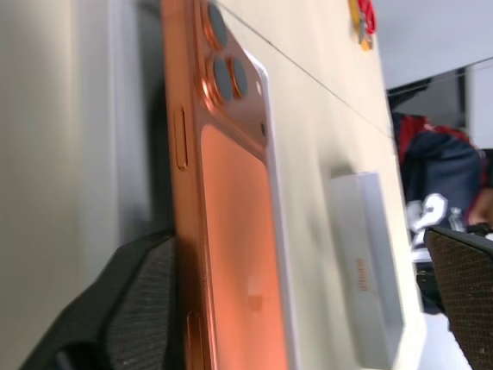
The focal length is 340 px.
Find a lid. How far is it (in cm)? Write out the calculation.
Pixel: (369, 268)
Edges: (350, 175), (384, 369)
Span in the image = √((384 - 350)² + (369 - 175)²) = 197 px
True span ≈ 19.3 cm
Depth = focal length · true span / span in the image = 340 · 19.3 / 197 = 33.3 cm
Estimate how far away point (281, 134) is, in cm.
25.1
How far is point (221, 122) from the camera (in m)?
0.120
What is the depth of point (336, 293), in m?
0.301
